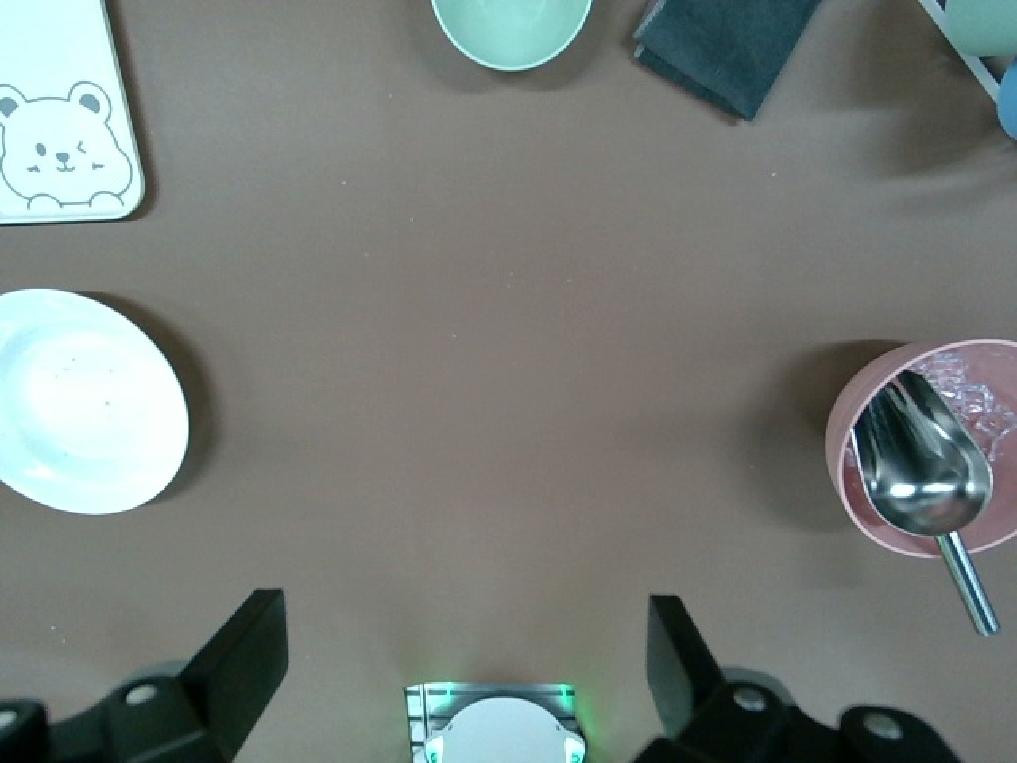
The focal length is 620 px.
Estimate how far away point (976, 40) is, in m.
0.463
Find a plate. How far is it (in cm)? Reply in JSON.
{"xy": [92, 409], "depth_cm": 60.3}
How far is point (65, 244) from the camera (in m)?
0.558
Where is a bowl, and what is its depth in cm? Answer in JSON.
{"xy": [510, 35], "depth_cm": 48.5}
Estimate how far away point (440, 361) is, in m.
0.586
